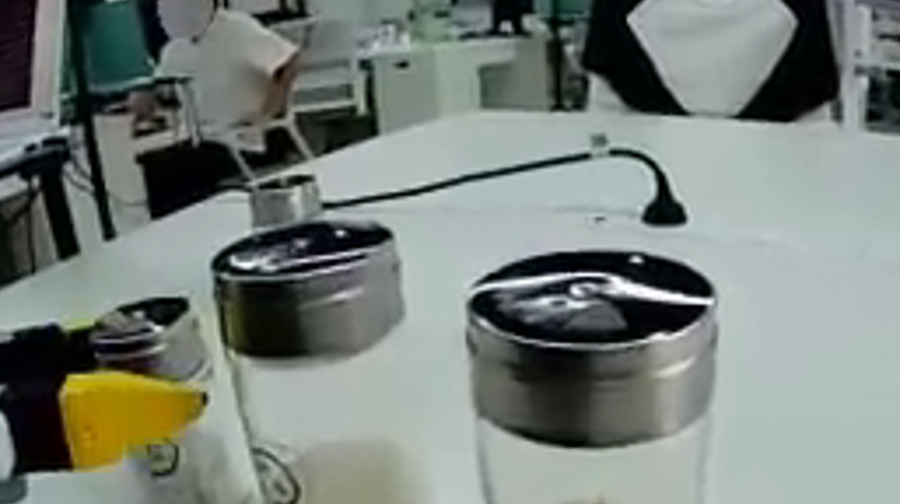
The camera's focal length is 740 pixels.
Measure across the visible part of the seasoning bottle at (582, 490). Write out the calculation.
Actual span ≈ 4.8 cm
Edge pixels: (488, 490), (702, 490)
Apparent span = 702 - 488 = 214 px
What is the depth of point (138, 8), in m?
1.661
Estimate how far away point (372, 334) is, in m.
0.193
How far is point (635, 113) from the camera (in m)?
1.165
